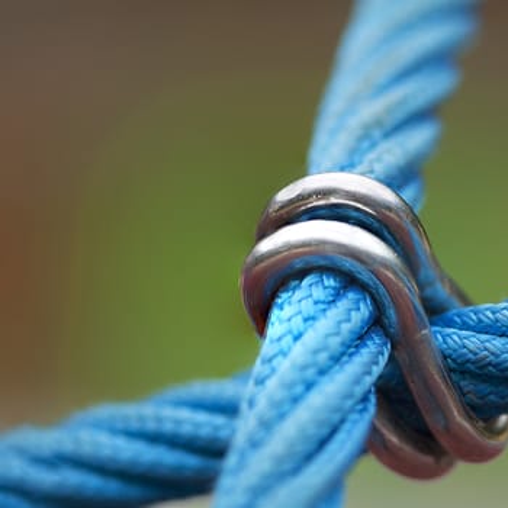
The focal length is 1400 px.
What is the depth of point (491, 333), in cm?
20.1
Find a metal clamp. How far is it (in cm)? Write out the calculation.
Location: (401, 298)
Edge pixels: (302, 179), (470, 460)
Apparent size = sqrt((470 - 302)**2 + (460 - 179)**2) = 327 px
True size ~ 4.6 cm
Distance from the camera = focal length * true size / apparent size = 1400 * 4.6 / 327 = 19.7 cm
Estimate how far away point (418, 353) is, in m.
0.199
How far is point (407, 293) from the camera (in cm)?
19.5
